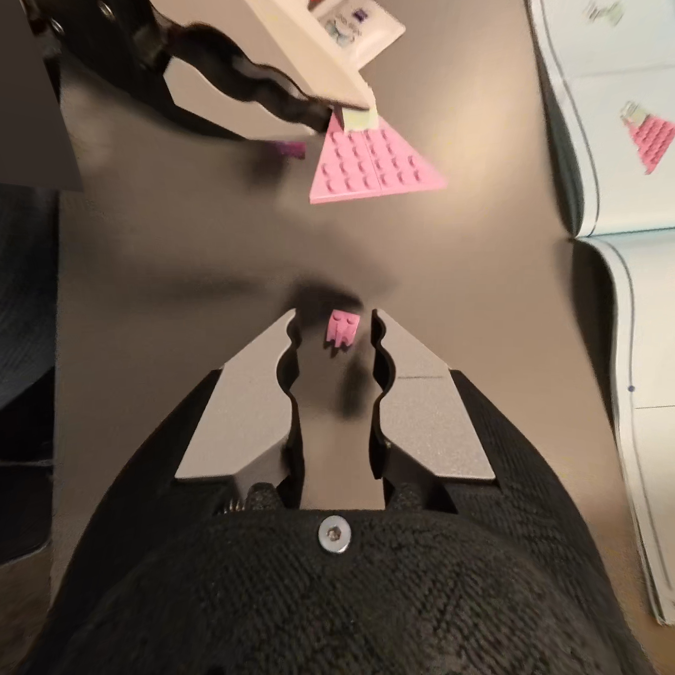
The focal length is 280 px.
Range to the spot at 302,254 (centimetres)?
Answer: ~17.1 centimetres.
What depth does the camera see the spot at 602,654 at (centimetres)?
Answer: ~3.9 centimetres.
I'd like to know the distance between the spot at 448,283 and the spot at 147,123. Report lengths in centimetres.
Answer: ~22.6 centimetres.
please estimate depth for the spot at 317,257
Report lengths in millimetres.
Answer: ~170 millimetres.
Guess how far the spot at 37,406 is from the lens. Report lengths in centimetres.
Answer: ~27.6 centimetres.
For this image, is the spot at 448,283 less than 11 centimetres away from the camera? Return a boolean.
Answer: False
